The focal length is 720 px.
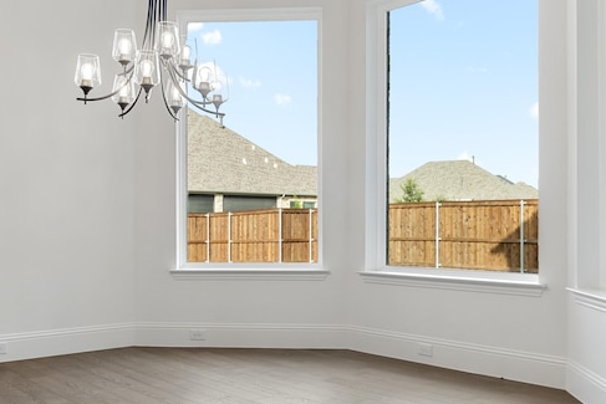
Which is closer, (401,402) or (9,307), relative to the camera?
(401,402)

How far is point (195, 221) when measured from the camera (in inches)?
235

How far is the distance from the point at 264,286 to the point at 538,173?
230cm

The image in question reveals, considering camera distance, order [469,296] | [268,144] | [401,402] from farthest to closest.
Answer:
[268,144] > [469,296] > [401,402]

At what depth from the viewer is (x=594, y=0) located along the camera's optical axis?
4286mm

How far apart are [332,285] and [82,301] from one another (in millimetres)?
1984

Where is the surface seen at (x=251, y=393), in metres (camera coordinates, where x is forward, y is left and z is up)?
(4.41, 0.31, -1.16)

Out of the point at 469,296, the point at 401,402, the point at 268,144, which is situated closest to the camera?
the point at 401,402

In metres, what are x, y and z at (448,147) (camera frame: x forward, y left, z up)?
(5.38, -1.08, 0.41)

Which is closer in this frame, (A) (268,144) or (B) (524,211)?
(B) (524,211)

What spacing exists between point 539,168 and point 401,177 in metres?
1.24

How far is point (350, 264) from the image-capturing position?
19.0ft

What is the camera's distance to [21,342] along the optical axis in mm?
5390

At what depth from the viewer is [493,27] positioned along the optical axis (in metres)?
5.10

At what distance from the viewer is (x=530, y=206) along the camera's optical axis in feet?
15.9

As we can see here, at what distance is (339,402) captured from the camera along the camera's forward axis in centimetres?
421

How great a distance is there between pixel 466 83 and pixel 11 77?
11.0 ft

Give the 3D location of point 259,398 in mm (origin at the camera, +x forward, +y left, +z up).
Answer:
(4294, 257, -1157)

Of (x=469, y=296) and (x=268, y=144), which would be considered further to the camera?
(x=268, y=144)

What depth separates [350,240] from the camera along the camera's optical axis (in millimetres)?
5783

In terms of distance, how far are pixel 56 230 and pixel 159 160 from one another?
0.98m

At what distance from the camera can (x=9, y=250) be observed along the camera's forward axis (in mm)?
5337

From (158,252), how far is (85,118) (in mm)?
1227
